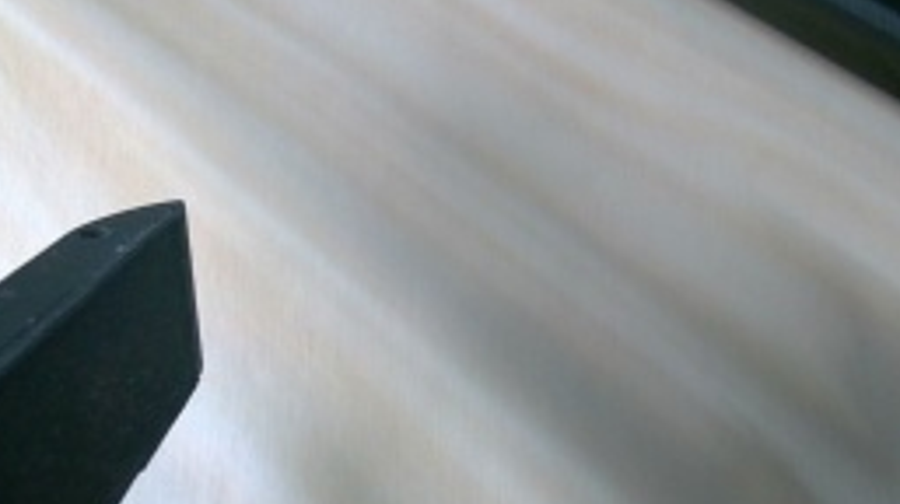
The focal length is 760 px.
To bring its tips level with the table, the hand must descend 2.2 cm.
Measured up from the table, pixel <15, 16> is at 0.0 cm.
